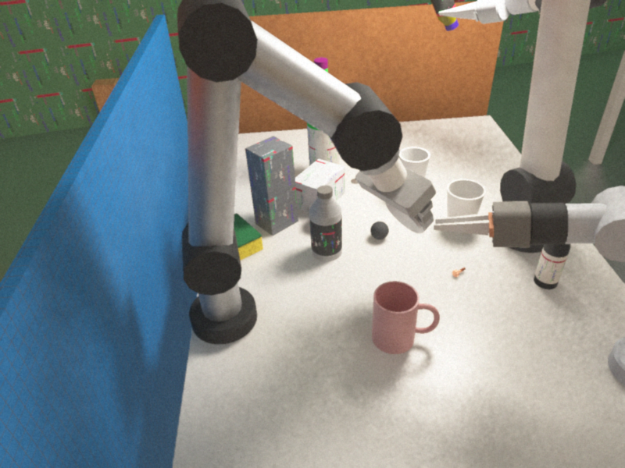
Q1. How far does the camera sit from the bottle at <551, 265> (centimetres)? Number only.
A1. 92.9

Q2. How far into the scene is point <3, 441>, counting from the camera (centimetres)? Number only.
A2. 48.1

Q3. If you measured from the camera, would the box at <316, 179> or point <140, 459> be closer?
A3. point <140, 459>

